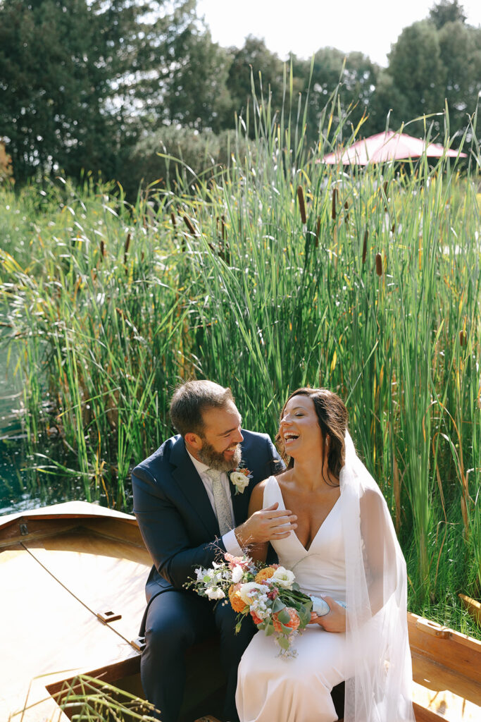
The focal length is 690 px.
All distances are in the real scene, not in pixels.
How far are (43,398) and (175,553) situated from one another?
4.32 metres

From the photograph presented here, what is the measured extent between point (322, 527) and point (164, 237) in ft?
10.3

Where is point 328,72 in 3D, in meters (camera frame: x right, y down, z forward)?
(3.72, -12.16, 29.36)

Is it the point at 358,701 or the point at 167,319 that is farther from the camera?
the point at 167,319

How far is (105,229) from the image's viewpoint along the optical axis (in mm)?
5895

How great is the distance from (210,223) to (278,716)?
2.27 metres

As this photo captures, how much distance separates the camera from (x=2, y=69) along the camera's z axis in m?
20.5

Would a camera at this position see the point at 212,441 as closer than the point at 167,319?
Yes

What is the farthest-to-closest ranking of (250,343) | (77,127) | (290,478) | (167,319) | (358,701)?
1. (77,127)
2. (167,319)
3. (250,343)
4. (290,478)
5. (358,701)

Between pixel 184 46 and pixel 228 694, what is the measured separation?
84.3ft

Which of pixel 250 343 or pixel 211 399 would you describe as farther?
pixel 250 343

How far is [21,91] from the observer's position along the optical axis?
828 inches

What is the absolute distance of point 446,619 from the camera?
2516 millimetres

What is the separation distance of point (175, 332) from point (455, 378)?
1.73 m

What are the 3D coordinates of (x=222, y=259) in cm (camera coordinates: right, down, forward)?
(-8, -46, 318)

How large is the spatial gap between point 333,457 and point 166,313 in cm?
207

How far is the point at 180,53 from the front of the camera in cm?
2466

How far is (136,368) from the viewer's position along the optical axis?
4.36 m

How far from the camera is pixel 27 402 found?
5172 millimetres

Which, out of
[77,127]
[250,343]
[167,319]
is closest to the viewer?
[250,343]

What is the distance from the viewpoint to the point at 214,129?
1023 inches

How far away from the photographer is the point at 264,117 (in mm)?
2916

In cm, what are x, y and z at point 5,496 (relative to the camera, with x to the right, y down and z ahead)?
(-167, 96, 493)
